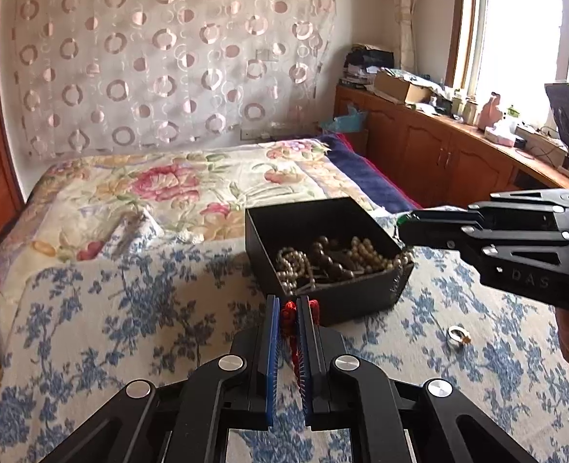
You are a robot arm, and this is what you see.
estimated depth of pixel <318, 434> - 18 cm
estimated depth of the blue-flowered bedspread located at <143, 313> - 25 cm
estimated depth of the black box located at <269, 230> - 32 cm
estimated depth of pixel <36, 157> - 150 cm
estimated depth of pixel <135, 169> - 114 cm
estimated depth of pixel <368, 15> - 184 cm
